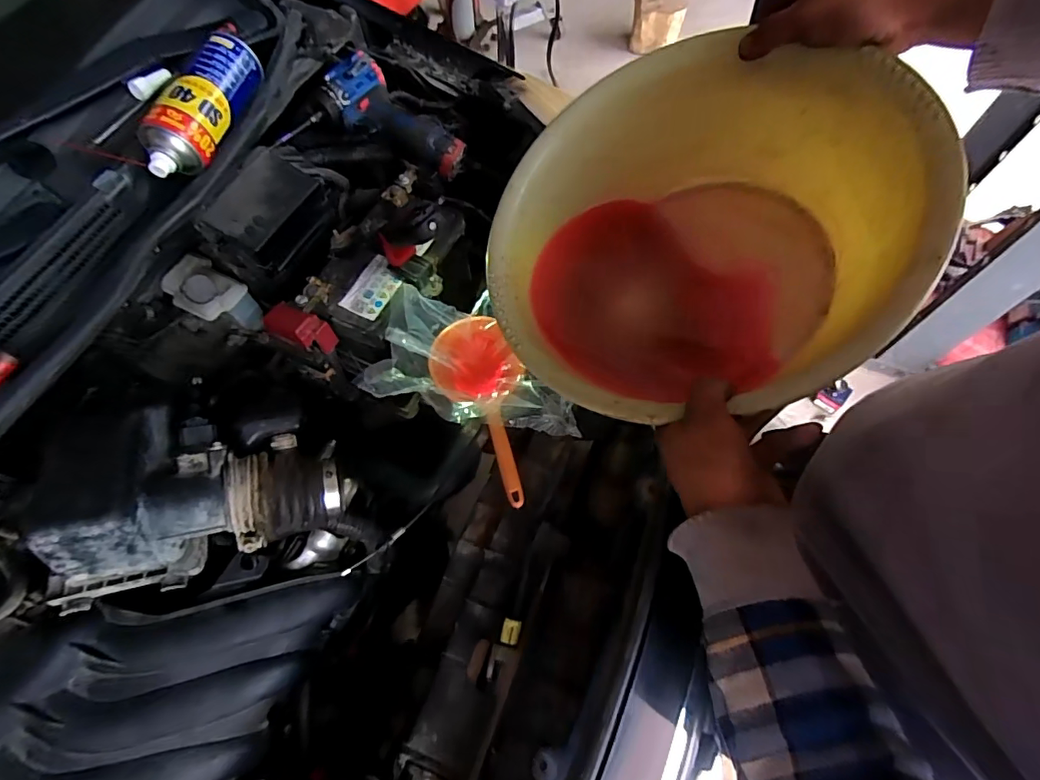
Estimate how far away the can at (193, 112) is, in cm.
54.8
